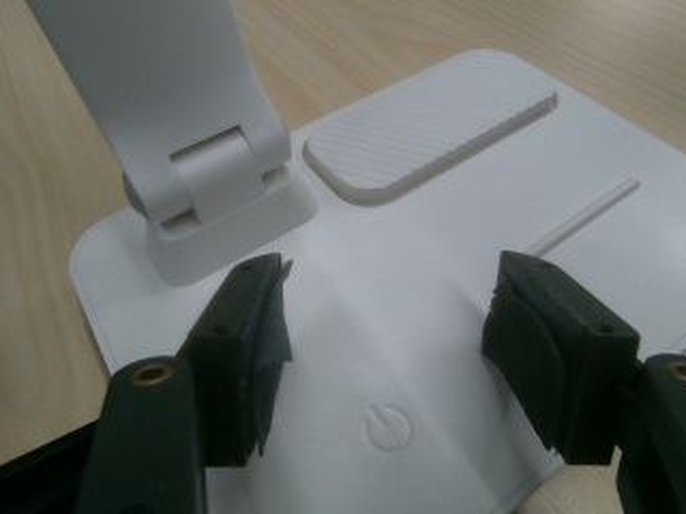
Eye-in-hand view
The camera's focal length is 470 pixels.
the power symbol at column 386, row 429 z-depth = 0.10 m
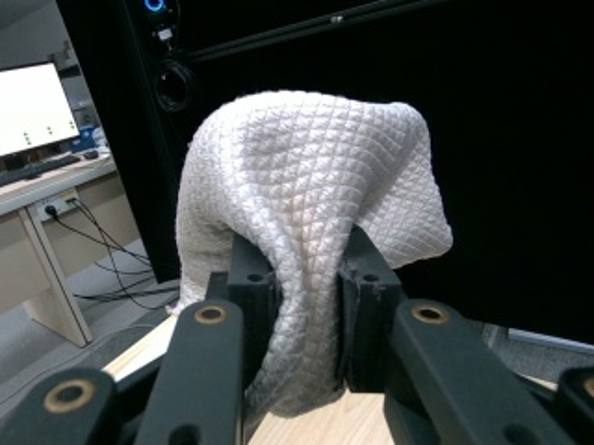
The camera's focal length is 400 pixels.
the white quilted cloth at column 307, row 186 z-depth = 0.09 m
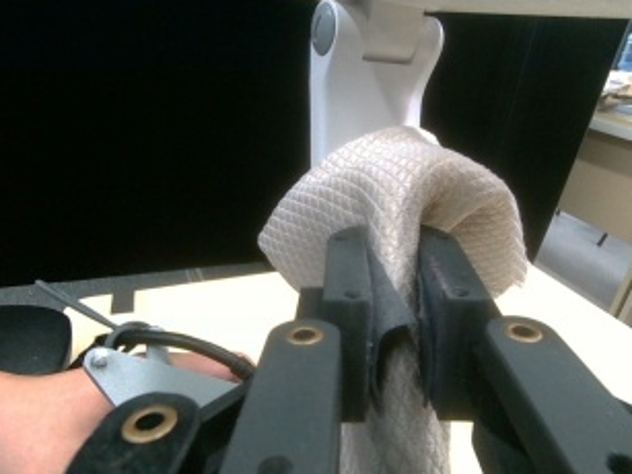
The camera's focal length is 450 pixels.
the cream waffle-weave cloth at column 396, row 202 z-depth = 0.09 m
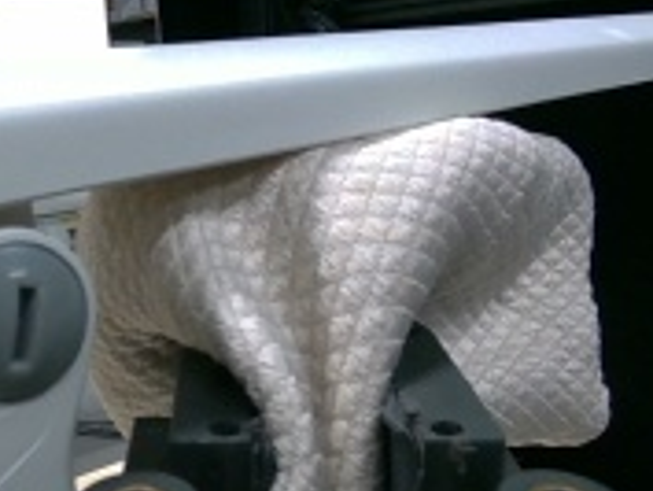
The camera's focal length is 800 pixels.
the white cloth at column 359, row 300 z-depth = 0.09 m
